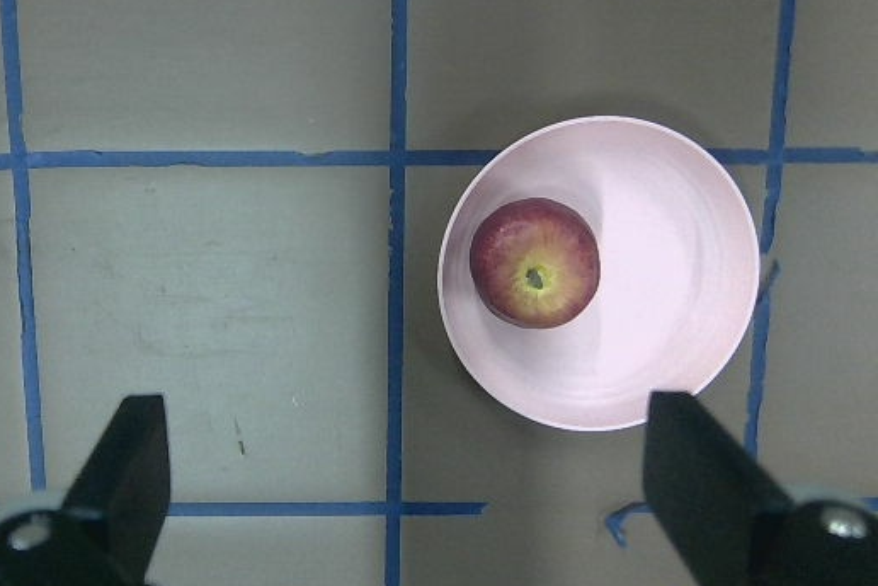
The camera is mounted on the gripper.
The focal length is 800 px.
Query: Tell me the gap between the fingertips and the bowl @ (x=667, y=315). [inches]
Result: 15.8
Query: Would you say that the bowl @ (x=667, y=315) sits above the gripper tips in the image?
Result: Yes
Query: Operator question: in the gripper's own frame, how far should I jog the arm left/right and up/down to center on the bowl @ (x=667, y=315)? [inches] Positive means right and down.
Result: (7.3, 3.7)
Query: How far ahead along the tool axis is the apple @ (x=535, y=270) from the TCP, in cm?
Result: 27.7
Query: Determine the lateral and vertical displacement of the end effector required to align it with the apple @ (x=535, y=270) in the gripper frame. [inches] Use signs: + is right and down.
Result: (3.4, 1.8)
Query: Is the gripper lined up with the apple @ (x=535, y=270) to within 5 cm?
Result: No
